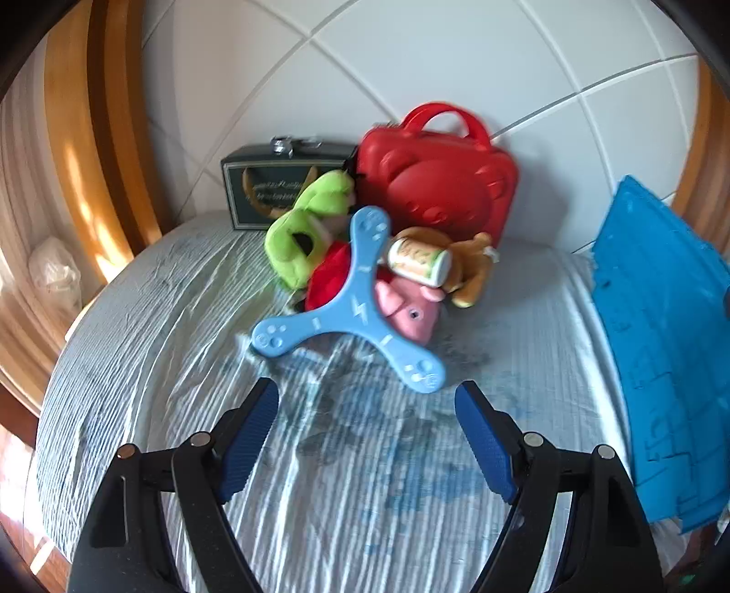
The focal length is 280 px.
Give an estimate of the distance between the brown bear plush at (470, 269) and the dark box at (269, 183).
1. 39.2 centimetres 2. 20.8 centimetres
1
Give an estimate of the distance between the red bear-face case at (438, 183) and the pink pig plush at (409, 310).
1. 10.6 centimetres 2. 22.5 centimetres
2
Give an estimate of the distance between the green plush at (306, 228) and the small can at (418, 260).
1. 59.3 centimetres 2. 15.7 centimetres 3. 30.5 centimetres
2
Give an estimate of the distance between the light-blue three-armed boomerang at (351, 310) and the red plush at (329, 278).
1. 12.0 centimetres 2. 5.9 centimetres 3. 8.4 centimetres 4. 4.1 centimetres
2
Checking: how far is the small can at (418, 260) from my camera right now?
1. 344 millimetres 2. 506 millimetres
1
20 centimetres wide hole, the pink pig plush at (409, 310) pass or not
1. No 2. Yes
2
